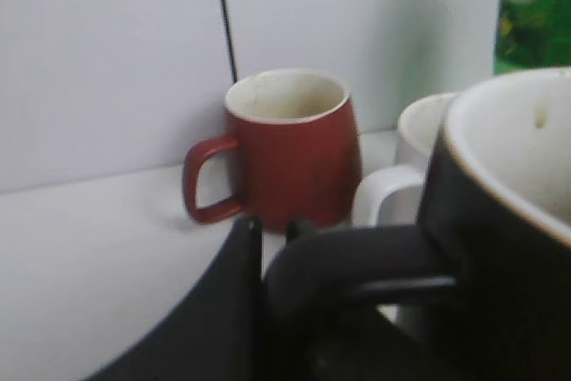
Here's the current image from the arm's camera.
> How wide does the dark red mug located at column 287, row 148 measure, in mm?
Around 106 mm
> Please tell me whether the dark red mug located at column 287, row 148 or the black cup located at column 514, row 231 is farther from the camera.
The dark red mug
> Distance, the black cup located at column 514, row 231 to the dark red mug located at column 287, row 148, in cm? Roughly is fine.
Around 22 cm
